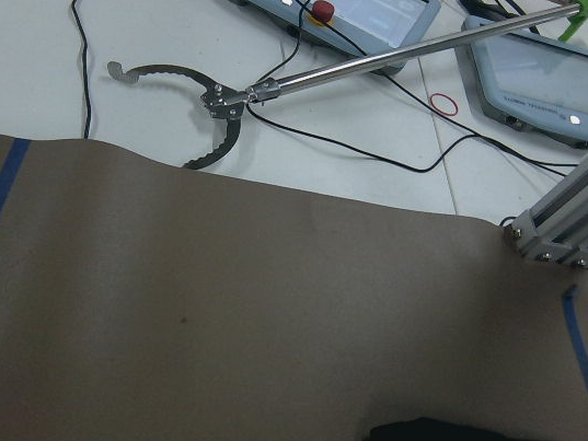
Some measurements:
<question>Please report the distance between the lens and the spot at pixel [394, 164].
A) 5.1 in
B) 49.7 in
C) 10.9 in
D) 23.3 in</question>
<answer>D) 23.3 in</answer>
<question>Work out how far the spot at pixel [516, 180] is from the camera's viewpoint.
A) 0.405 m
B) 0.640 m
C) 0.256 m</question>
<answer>B) 0.640 m</answer>
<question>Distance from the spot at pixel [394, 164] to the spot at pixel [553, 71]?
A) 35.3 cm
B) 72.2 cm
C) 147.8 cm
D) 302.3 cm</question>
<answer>A) 35.3 cm</answer>
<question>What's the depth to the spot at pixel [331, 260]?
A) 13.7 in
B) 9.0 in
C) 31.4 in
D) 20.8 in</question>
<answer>A) 13.7 in</answer>
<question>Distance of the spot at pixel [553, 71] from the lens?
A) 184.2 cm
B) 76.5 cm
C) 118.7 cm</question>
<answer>B) 76.5 cm</answer>
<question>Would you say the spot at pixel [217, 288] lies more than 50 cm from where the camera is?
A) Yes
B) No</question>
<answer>B) No</answer>
